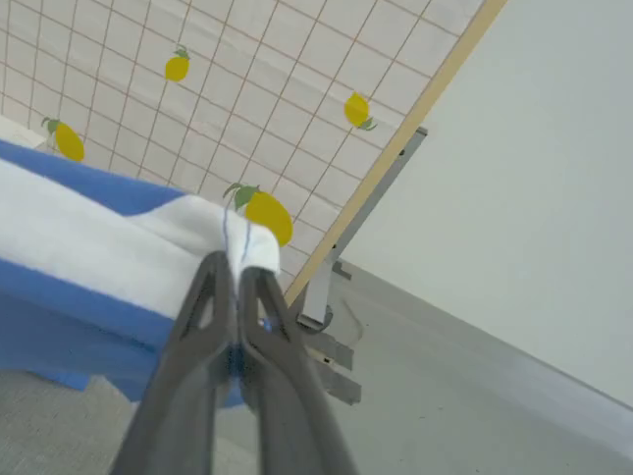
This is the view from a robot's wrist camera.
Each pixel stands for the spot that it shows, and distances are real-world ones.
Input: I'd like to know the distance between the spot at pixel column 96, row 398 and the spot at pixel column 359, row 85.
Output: 18.4 inches
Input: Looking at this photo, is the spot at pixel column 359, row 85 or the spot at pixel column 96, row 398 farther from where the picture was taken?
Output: the spot at pixel column 359, row 85
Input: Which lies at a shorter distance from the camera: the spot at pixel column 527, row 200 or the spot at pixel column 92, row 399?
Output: the spot at pixel column 92, row 399
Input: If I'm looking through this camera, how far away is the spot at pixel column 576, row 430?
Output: 41.8 inches
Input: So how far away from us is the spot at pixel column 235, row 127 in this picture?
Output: 25.6 inches
